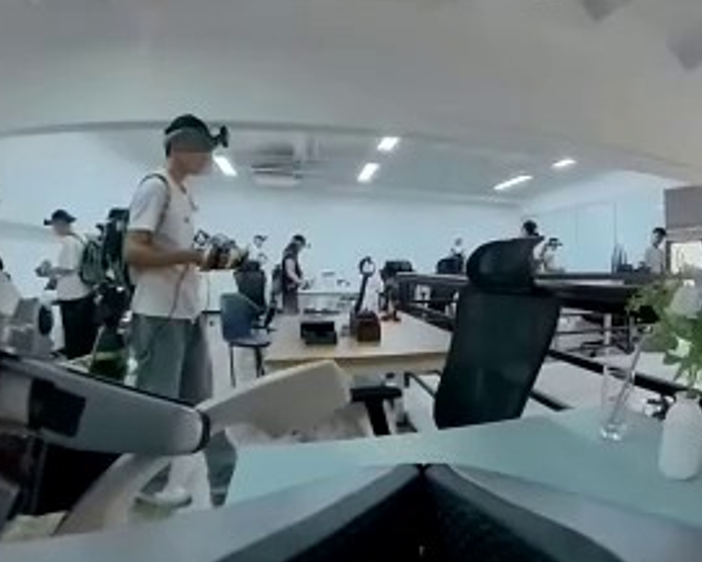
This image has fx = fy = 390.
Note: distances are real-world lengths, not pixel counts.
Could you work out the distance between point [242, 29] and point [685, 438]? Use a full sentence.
Between point [242, 29] and point [685, 438], the distance is 356 cm.
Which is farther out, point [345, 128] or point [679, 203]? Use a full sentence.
Of point [345, 128] and point [679, 203], the more distant from the viewpoint is point [679, 203].
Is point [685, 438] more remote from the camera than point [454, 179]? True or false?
False
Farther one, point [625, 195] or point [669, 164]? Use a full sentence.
Out of point [625, 195] and point [669, 164], the one further from the camera is point [625, 195].
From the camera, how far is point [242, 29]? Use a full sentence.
Along the camera's viewing axis, point [242, 29] is 281 cm out.
